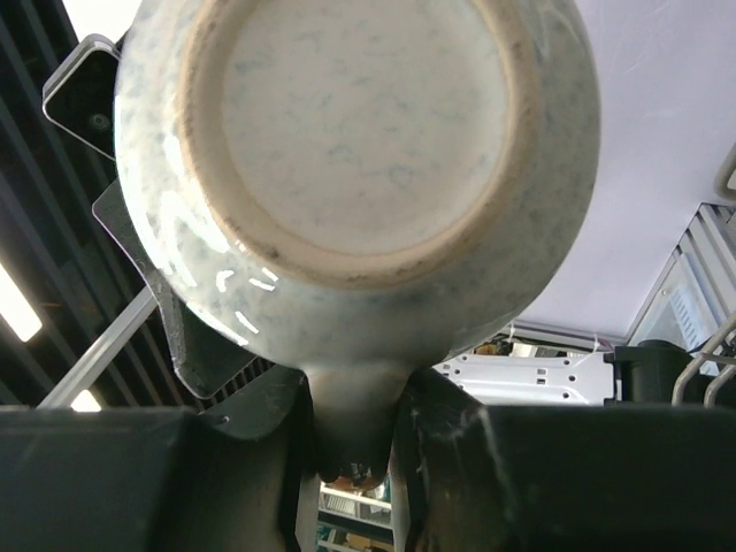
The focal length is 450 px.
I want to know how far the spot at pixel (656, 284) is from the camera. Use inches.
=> It's roughly 28.0 inches from the lens.
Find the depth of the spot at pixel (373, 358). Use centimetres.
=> 8.3 centimetres or so.
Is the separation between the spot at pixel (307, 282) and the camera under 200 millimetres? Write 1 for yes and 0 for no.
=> 1
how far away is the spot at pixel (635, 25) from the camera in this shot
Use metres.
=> Close to 0.499 metres.
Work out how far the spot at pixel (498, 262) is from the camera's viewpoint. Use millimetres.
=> Estimated at 75 millimetres.
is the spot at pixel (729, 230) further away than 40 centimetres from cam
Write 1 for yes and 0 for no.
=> 1
